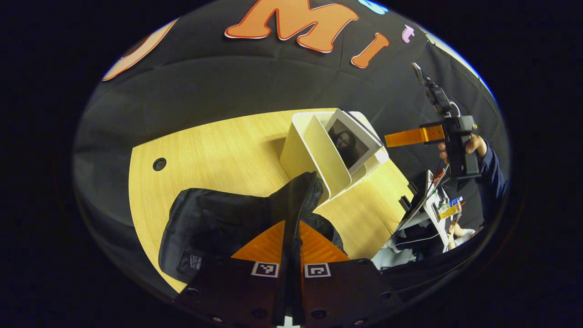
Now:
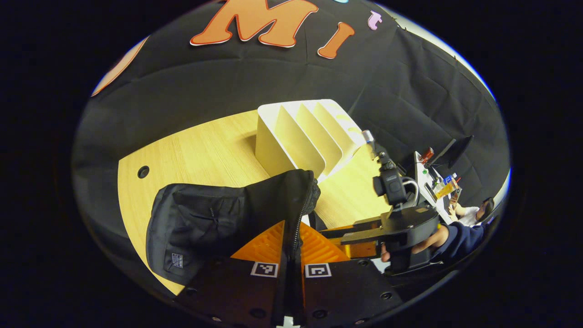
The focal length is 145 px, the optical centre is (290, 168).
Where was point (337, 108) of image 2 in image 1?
[365, 122]
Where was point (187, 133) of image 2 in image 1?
[210, 128]
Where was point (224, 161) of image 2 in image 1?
[247, 163]
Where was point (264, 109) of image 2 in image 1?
[297, 116]
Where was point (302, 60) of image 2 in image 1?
[335, 66]
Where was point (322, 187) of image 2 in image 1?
[339, 199]
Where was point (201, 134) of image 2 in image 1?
[224, 131]
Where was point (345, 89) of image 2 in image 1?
[371, 99]
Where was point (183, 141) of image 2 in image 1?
[205, 136]
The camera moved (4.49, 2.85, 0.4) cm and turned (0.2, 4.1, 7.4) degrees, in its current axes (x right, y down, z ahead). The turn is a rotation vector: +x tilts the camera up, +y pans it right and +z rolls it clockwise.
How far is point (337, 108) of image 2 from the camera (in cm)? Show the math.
Same point in image 1: (365, 122)
Lens distortion: too large to triangulate
Depth ≈ 52.8 cm
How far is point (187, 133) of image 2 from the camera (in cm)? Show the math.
Same point in image 1: (210, 128)
Lens distortion: too large to triangulate
Depth ≈ 46.9 cm
